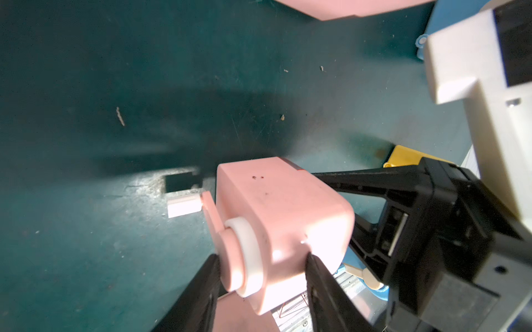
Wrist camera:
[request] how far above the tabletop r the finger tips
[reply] The drop is 6 centimetres.
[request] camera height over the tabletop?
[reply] The camera is at 12 centimetres.
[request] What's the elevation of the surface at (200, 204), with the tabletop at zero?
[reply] Its height is 2 centimetres.
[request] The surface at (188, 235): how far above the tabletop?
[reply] Its height is 0 centimetres.
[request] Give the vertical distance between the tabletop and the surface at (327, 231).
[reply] It's 7 centimetres up.
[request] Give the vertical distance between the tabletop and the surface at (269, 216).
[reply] Its height is 6 centimetres.
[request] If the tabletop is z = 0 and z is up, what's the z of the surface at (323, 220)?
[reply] It's 7 centimetres up.
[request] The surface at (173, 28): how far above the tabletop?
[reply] Its height is 0 centimetres.
